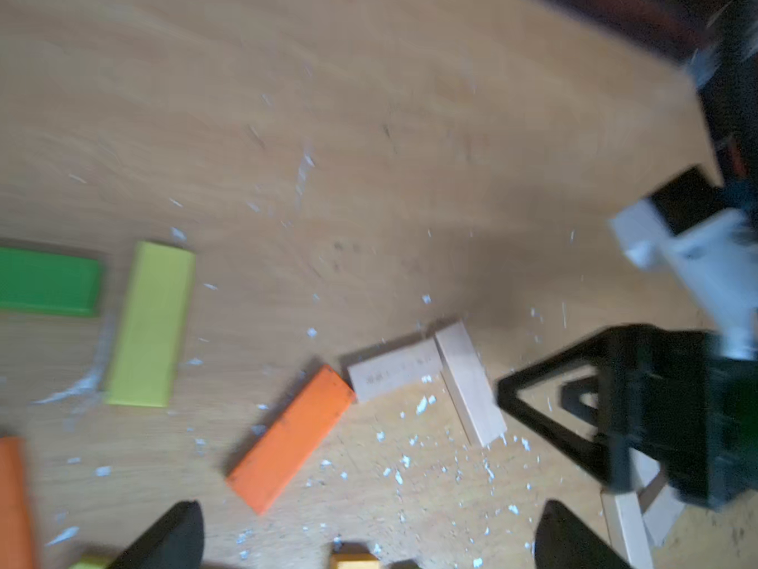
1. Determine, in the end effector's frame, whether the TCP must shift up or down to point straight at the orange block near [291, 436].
Down
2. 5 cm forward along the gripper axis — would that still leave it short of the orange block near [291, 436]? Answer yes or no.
Yes
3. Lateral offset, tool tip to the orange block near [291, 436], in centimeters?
4.4 cm to the left
